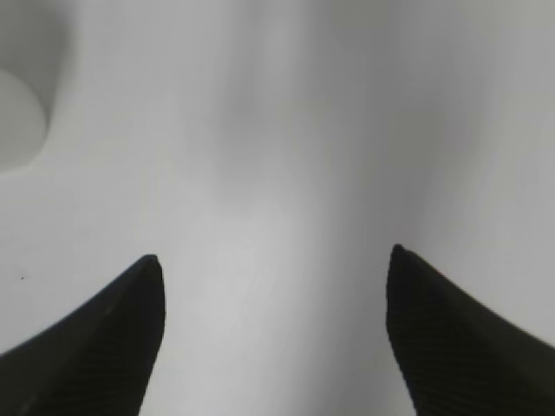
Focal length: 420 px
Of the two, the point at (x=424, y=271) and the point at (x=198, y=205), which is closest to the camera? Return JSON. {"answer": "point at (x=424, y=271)"}
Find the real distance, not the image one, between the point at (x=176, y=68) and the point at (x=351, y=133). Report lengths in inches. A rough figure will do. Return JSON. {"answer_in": 4}
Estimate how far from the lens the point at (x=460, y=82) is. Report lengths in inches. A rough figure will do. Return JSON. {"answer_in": 9}
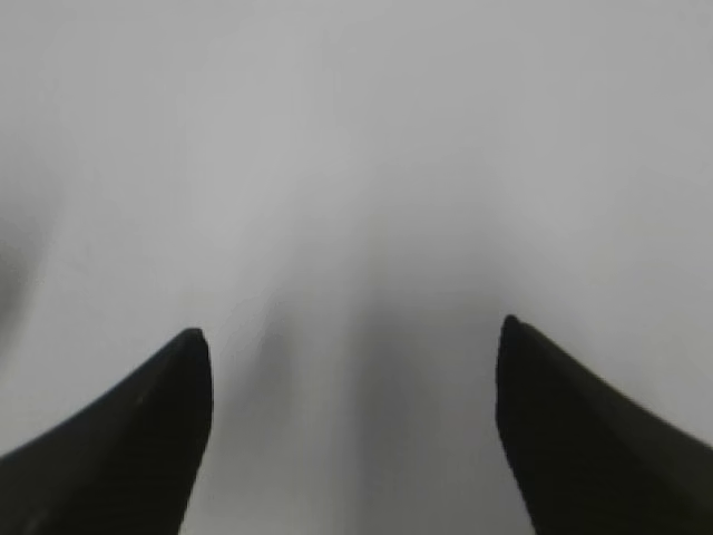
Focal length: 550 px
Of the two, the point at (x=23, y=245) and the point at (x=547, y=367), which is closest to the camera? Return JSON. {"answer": "point at (x=547, y=367)"}
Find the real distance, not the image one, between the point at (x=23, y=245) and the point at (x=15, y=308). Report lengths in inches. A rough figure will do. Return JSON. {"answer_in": 1}
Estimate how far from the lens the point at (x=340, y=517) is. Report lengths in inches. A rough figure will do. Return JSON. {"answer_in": 6}
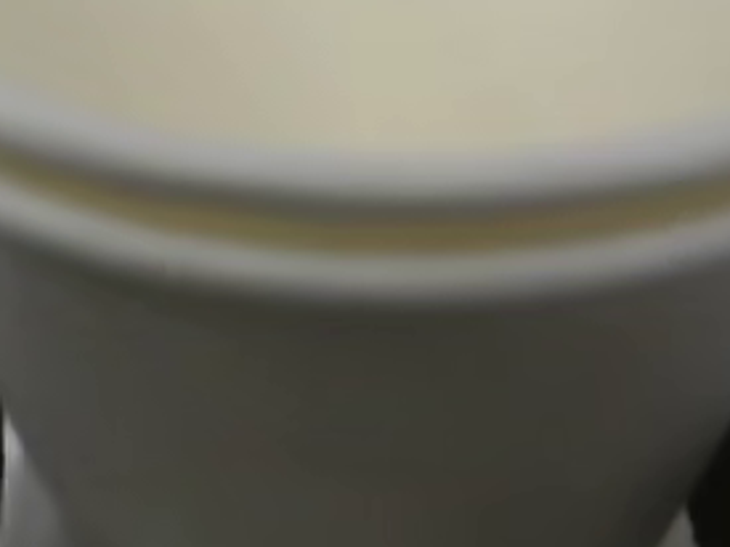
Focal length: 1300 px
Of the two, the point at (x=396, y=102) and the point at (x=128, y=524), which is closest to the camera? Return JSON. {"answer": "point at (x=128, y=524)"}
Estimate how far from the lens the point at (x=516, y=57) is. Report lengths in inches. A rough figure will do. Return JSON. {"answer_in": 5}
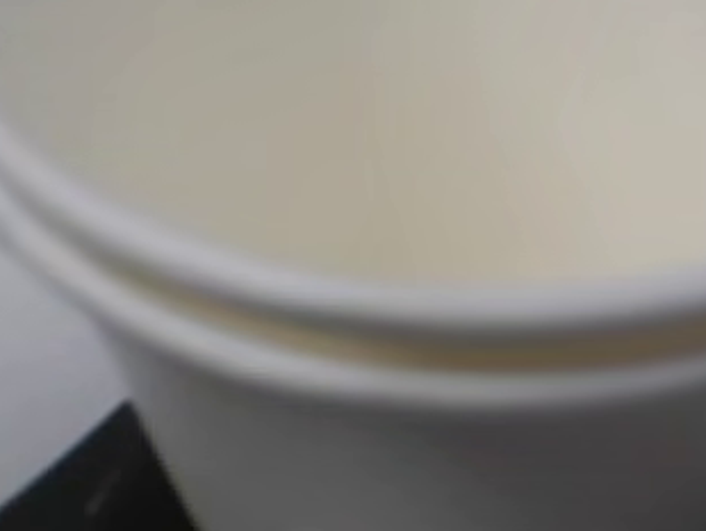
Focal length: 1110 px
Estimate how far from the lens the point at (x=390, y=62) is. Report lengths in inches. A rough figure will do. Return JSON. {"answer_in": 5}
